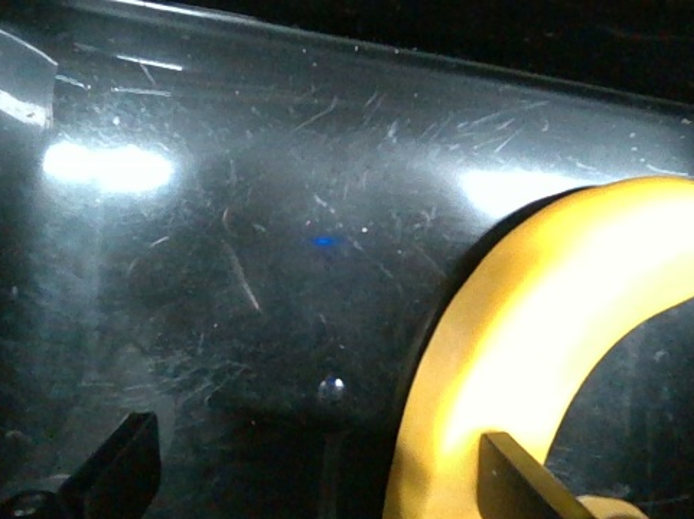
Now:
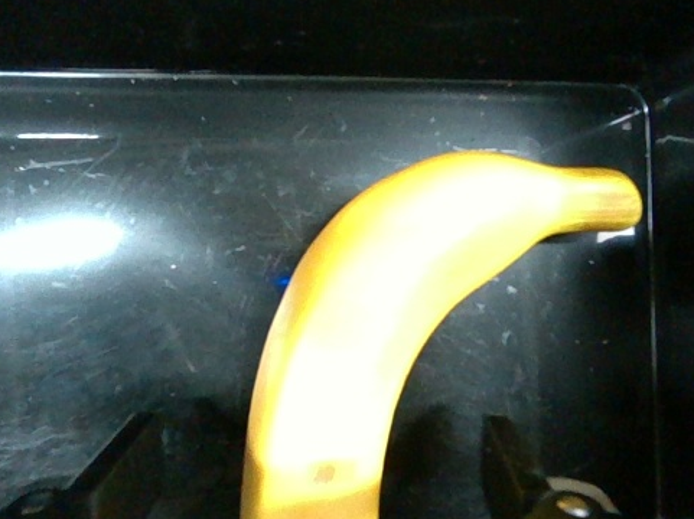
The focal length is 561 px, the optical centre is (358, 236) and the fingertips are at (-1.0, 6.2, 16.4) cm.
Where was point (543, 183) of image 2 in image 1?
out of view
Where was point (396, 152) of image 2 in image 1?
[591, 159]
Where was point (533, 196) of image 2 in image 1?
out of view
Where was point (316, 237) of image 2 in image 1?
[513, 229]
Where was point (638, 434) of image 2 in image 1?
out of view
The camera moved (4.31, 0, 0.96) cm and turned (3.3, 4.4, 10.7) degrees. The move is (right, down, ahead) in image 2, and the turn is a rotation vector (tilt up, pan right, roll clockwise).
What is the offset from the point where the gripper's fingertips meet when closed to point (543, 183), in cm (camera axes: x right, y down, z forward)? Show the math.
Match in image 1: out of view, so can't triangulate
Depth ≈ 14.7 cm
Right of the camera = (x - centre x) · depth / focal length = (543 - 358) · 14.7 / 561 = 4.8 cm
Down from the camera = (y - centre y) · depth / focal length = (183 - 236) · 14.7 / 561 = -1.4 cm
Offset = (right, down, depth) - fingertips = (4.8, -1.4, 14.7) - (-1.0, 6.2, 16.4) = (5.8, -7.6, -1.7) cm
Is that point where the fingertips would close? no
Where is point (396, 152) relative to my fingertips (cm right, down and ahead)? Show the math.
Match in image 1: (591, 159)
Lens distortion: small
With the camera's turn undone = (591, 159) rotated by (-3.3, -4.4, -10.7) degrees = (526, 157)
Shift in x = 526 - 396 = 130 px
Pixels from centre = 526 - 358 = 168 px
Depth = (focal length · move right - pixels from centre · move ahead) / shift = (561 · 4.31 - 168 · 0.96) / 130 = (2417.91 - 161.28) / 130 = 2256.63 / 130 = 17.4 cm
Right of the camera = (x - centre x) · depth / focal length = (396 - 358) · 17.4 / 561 = 1.2 cm
Down from the camera = (y - centre y) · depth / focal length = (152 - 236) · 17.4 / 561 = -2.6 cm
Offset = (right, down, depth) - fingertips = (1.2, -2.6, 17.4) - (-1.0, 6.2, 16.4) = (2.2, -8.8, 1.0) cm
Is that point where the fingertips would close? no
